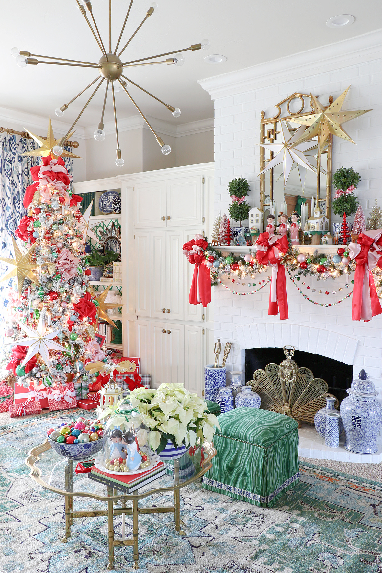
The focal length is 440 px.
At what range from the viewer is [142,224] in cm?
449

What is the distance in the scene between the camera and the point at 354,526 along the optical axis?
7.48 ft

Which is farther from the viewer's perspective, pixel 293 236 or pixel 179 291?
pixel 179 291

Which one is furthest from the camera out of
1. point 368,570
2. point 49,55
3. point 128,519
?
point 49,55

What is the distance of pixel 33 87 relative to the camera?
12.7ft

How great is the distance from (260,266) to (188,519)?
1.83 metres

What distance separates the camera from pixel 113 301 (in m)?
4.89

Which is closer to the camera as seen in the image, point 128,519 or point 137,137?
point 128,519

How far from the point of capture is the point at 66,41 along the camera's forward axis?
306 cm

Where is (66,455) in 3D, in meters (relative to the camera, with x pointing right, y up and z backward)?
(-0.57, -0.78, -2.02)

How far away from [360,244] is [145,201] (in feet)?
7.62

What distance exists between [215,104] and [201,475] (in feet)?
10.0

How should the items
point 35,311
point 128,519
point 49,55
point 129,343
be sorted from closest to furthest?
point 128,519 < point 49,55 < point 35,311 < point 129,343

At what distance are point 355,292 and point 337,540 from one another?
1435mm

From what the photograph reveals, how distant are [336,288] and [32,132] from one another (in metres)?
3.30

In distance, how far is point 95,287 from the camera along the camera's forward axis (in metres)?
5.13

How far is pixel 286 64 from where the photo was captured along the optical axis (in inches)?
131

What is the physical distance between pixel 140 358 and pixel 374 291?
2.56 metres

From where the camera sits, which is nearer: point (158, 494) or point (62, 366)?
point (158, 494)

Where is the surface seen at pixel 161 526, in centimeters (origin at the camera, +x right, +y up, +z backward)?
(-16, -126, -230)

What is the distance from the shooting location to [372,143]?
3039 millimetres

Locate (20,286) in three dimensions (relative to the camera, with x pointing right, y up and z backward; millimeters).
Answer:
(-1491, 4, -3859)

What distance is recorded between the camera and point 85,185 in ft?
16.4
